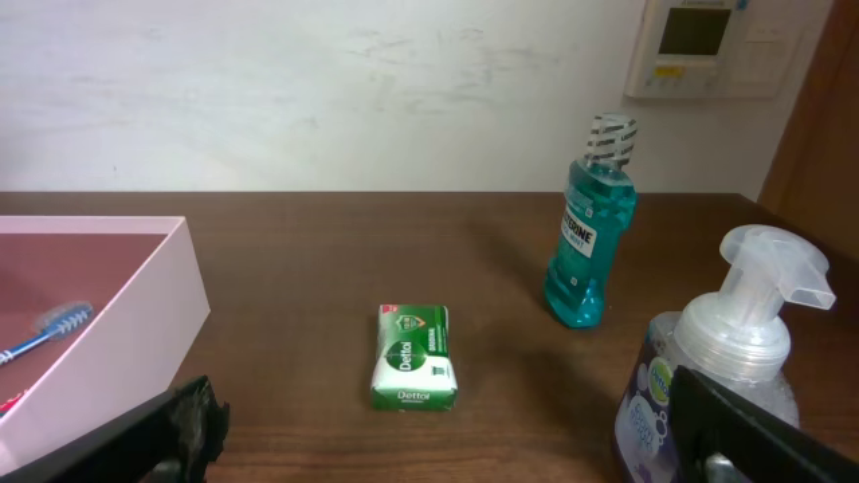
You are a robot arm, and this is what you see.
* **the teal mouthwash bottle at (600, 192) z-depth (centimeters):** 32.8
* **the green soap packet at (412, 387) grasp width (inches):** 1.9
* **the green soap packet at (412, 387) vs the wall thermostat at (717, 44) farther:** wall thermostat
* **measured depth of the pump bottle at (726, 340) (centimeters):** 19.2
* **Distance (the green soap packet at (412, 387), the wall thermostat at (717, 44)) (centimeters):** 59.1
